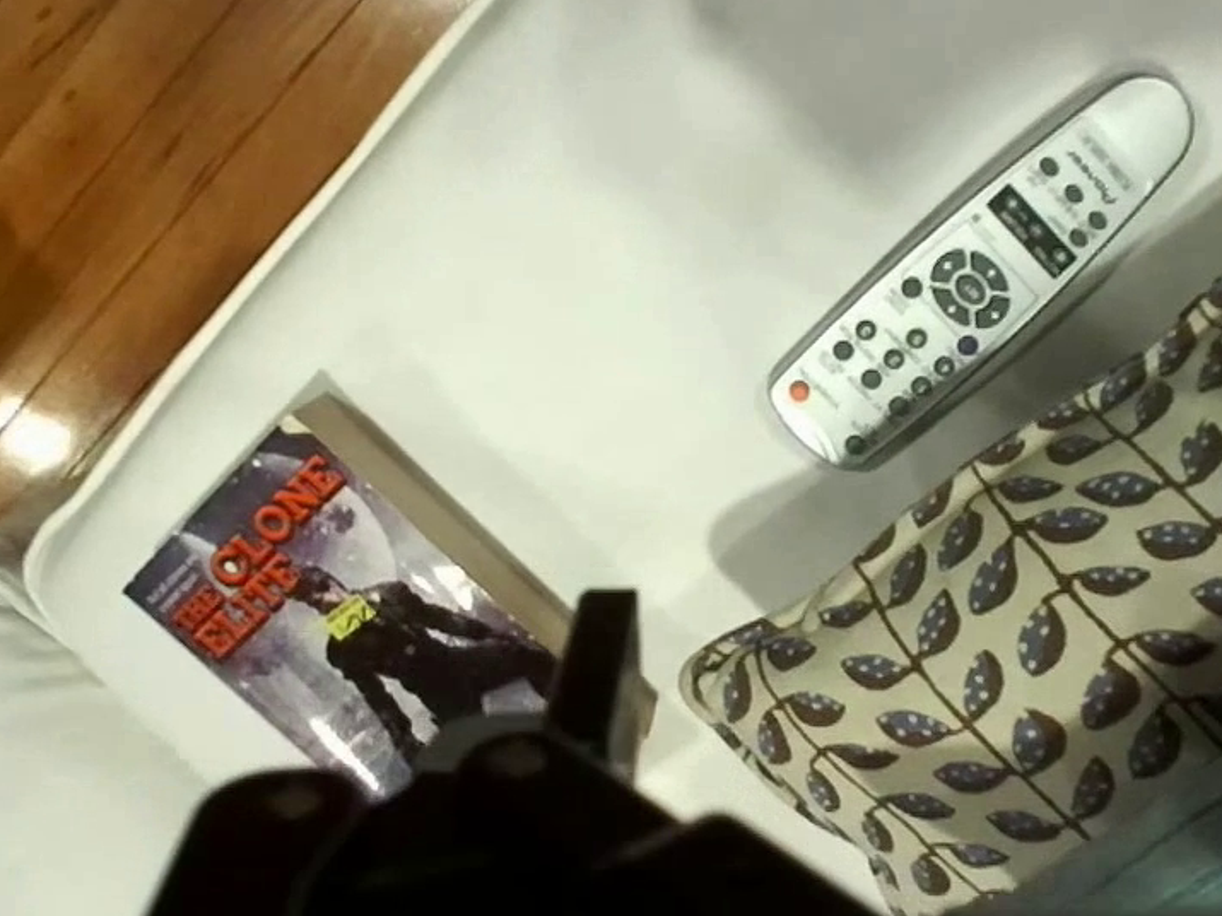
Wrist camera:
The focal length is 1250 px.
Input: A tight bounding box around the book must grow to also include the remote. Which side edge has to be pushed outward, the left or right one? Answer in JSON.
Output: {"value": "right"}
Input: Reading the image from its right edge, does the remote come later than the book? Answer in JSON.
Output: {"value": "no"}
